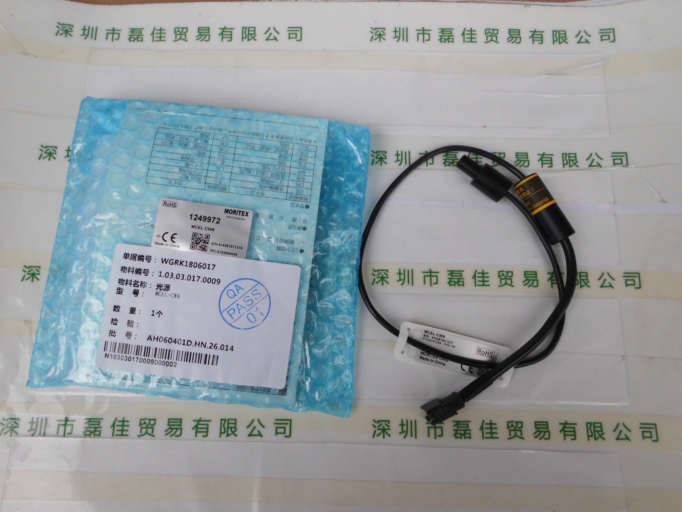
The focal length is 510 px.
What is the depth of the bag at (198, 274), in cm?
26.4
